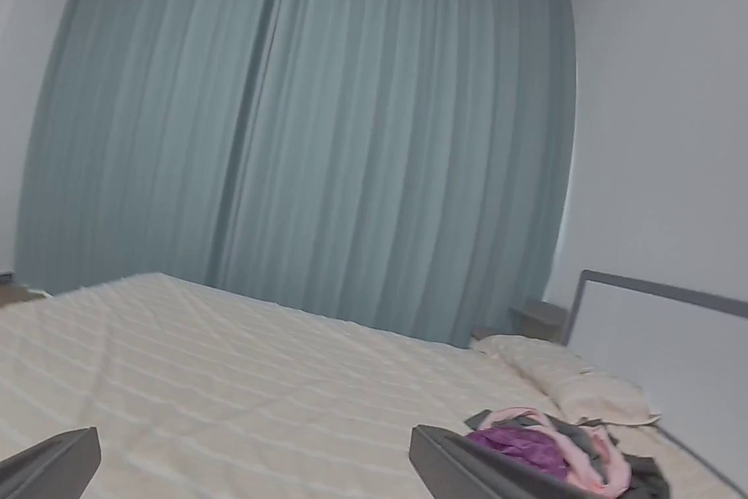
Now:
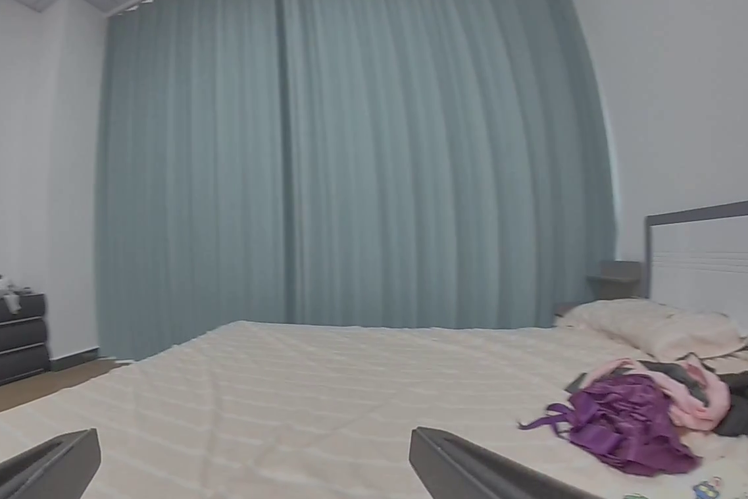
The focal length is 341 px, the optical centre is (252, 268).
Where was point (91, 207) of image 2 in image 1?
[30, 121]
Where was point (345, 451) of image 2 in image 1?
[222, 448]
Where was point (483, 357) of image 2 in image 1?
[390, 364]
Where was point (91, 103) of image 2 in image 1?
[56, 10]
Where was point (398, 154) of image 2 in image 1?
[358, 140]
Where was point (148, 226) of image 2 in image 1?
[85, 154]
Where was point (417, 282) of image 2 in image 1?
[345, 272]
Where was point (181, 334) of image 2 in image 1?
[98, 273]
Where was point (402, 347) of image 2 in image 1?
[313, 336]
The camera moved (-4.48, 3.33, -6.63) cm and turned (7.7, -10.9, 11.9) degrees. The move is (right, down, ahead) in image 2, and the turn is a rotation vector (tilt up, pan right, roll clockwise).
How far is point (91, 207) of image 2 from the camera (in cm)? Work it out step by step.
In image 1: (30, 121)
Lens distortion: too large to triangulate
Depth ≈ 242.2 cm
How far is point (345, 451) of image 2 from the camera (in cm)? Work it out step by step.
In image 1: (222, 448)
Lens distortion: too large to triangulate
Depth ≈ 51.2 cm
